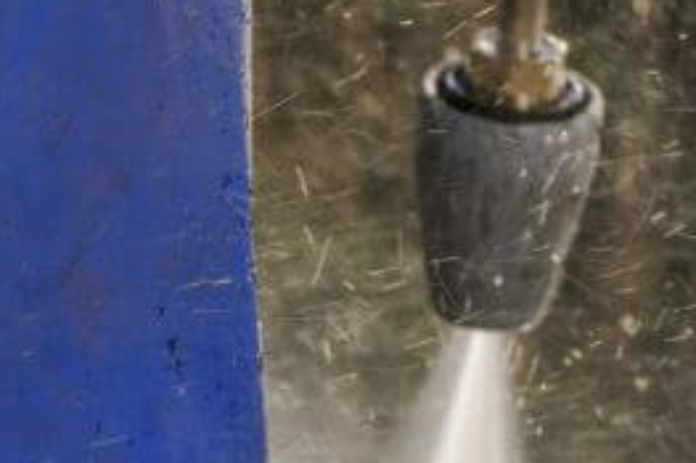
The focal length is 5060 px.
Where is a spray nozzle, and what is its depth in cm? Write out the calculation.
Pixel: (501, 189)
Opposite edges: (482, 329), (520, 59)
Apparent size = √((520 - 482)² + (329 - 59)²) = 273 px
Real size ≈ 10.8 cm
Depth = focal length × real size / apparent size = 5060 × 10.8 / 273 = 200.2 cm
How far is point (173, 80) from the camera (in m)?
1.489
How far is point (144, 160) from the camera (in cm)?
148.2
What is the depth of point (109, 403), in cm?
147.6
